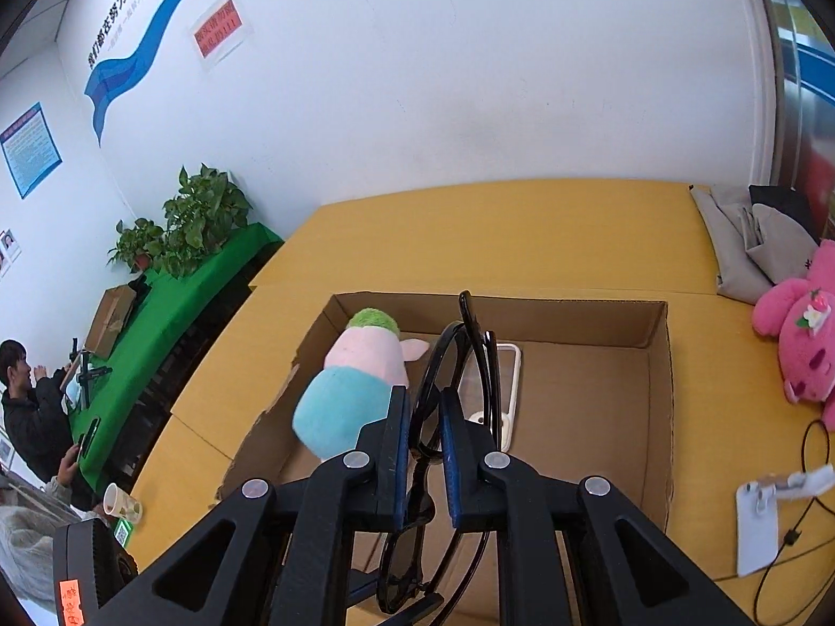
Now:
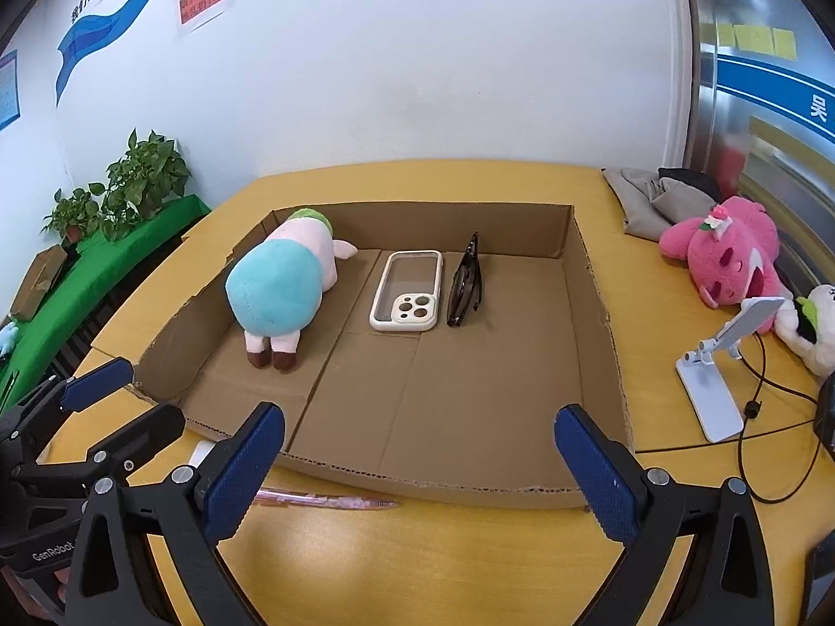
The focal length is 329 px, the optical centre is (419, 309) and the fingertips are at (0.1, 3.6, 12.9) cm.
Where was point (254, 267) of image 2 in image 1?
[320, 415]
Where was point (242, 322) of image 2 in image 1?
[312, 452]
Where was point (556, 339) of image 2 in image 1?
[626, 464]
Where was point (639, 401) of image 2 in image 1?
[688, 531]
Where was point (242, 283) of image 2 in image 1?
[310, 431]
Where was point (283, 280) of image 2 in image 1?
[349, 427]
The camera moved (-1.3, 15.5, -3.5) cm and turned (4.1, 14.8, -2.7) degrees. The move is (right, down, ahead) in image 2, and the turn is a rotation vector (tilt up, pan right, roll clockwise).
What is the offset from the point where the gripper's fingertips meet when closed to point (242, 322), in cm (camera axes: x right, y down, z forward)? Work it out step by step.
In image 1: (312, 452)
Lens distortion: too large to triangulate
Estimated depth ≈ 30.3 cm
Right of the camera ≈ -18.3 cm
Down from the camera ≈ 1.4 cm
Offset = (right, down, depth) - fingertips = (-18.3, 1.4, 30.3) - (0.1, 3.6, 12.9) = (-18.4, -2.2, 17.4) cm
Between the fingers? no
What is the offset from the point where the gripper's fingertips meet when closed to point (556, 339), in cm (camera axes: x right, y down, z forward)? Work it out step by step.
In image 1: (626, 464)
Lens distortion: too large to triangulate
Estimated depth ≈ 32.3 cm
Right of the camera ≈ 14.3 cm
Down from the camera ≈ 3.2 cm
Offset = (right, down, depth) - fingertips = (14.3, 3.2, 32.3) - (0.1, 3.6, 12.9) = (14.2, -0.4, 19.4) cm
Between the fingers? no
